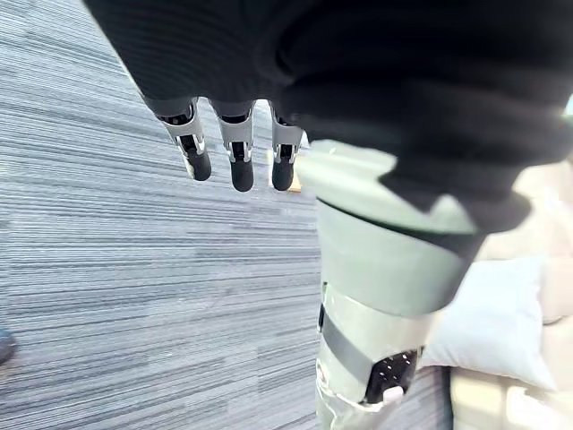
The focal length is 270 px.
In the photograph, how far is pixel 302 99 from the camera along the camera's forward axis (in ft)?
0.200

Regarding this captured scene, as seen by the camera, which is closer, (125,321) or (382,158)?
(382,158)

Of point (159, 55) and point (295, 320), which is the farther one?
point (295, 320)

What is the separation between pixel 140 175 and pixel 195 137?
18.91 inches

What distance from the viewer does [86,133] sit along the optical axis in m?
0.515

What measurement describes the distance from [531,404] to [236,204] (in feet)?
3.842

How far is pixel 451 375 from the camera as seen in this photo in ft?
3.650

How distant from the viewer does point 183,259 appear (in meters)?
0.565

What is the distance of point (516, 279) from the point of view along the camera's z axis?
0.855 m

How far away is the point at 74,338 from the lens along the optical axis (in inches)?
18.13

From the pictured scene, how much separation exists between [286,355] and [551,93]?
0.710 metres

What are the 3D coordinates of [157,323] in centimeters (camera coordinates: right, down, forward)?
(-26.6, 19.4, 52.7)

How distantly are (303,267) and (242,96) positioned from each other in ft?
2.171

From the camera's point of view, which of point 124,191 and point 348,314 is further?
point 124,191

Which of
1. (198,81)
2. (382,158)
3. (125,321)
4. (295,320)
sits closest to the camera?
(382,158)

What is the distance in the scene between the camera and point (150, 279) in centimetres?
53.0

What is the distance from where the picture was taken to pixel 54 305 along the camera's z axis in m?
0.452

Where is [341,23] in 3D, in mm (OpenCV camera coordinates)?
(8, -36, 49)

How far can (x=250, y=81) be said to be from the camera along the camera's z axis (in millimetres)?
72

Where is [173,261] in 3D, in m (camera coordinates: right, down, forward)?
(-0.248, 0.077, 0.555)

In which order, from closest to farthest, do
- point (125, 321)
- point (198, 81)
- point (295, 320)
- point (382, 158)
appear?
point (382, 158), point (198, 81), point (125, 321), point (295, 320)

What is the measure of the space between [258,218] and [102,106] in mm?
385

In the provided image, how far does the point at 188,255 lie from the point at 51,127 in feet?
1.096
